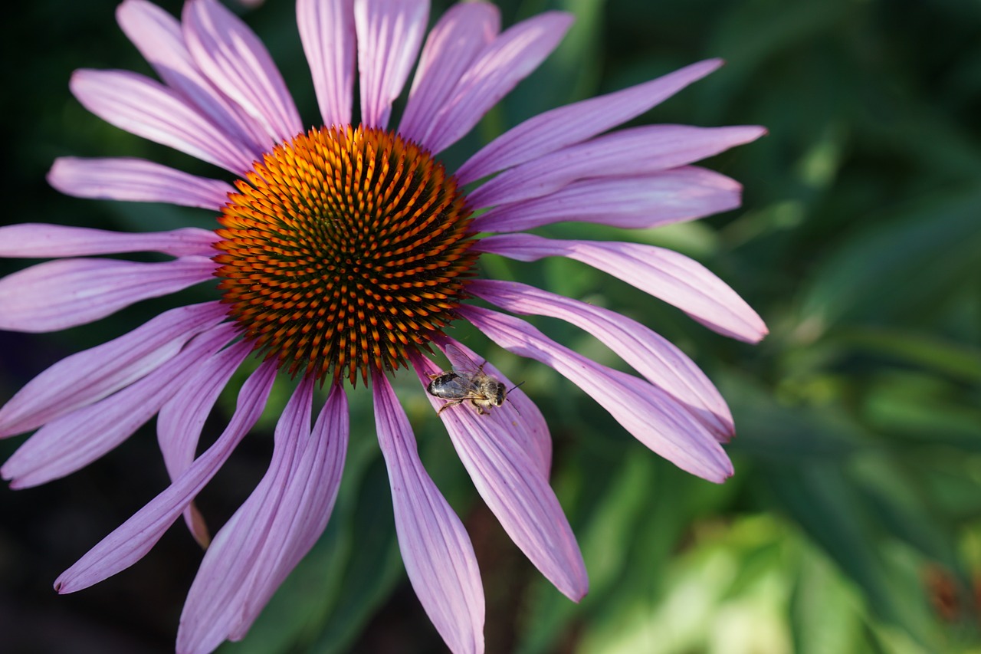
How wide does the hand have to open to take the orange spiky center cone, in centimeters? Leave out the unit.

3.3

What's the span of the pale pink petal seen at (611, 160) along its longest direction, in centimeters? Leave out the unit.

3.6

How far is the orange spiky center cone seen at (343, 252) to the bee seen at (468, 386), in centimeters? Leave out the unit.

2.6

